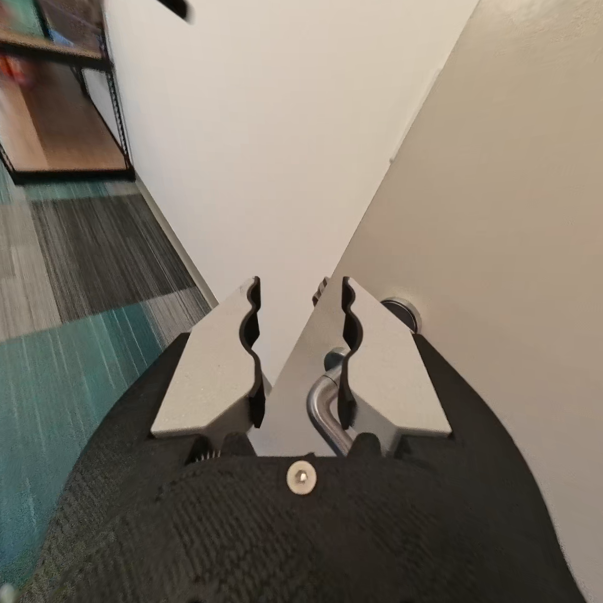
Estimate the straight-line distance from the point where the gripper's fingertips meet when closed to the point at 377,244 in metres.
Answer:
0.08

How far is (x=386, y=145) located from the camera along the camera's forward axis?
39.1 centimetres

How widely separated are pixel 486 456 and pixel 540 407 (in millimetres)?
153

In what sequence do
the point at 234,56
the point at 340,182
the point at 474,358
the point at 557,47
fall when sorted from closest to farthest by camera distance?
the point at 557,47, the point at 474,358, the point at 340,182, the point at 234,56

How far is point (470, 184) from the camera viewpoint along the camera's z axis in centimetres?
14.2

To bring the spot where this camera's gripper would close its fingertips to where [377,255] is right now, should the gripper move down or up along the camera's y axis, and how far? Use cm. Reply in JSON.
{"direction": "up", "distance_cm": 2.2}

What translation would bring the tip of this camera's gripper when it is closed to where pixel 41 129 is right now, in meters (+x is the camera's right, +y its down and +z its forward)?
(-1.787, -1.167, 1.589)

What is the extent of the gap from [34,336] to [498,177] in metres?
1.50

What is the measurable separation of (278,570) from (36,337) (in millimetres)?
1460

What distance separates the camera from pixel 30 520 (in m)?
0.73

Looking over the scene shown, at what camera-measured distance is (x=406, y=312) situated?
195 millimetres

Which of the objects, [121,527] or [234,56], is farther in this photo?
[234,56]

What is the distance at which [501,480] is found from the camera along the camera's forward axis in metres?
0.05

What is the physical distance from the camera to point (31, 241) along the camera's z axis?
1.29 m

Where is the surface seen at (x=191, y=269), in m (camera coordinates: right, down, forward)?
(-0.619, -0.180, 1.427)

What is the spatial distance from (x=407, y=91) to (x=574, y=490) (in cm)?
45.1

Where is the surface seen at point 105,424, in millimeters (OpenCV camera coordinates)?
(-48, 30, 62)

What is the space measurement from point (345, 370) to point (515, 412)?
170 millimetres

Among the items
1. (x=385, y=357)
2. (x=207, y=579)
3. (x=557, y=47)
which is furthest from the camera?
(x=557, y=47)

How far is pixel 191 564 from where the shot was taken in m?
0.04

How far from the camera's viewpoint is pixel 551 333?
141 mm

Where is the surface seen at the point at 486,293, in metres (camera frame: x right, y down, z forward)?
(0.114, -0.005, 0.157)

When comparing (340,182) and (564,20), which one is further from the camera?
(340,182)

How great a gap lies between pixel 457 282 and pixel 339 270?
9.7cm

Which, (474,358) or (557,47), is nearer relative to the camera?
(557,47)

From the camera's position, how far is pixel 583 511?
164mm

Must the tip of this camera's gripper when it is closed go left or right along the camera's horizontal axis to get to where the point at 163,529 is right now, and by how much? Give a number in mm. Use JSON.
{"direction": "left", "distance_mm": 23}
